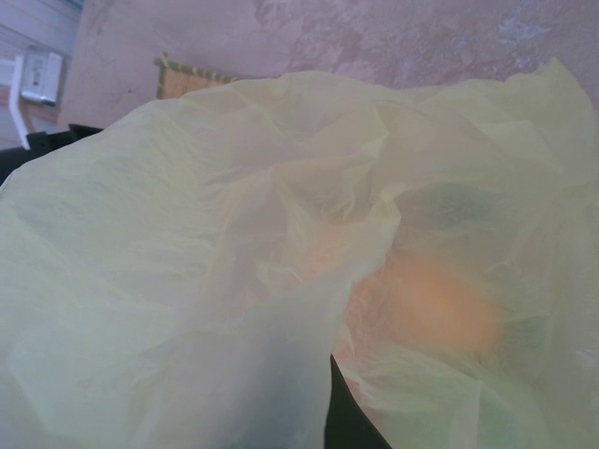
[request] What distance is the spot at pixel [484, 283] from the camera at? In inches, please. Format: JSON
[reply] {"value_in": 8.8}
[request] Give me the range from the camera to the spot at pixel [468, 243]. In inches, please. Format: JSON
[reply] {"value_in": 9.0}
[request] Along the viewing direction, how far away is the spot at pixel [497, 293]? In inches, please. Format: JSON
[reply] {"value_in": 8.7}
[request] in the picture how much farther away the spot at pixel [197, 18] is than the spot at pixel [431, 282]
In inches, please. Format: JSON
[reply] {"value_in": 9.8}
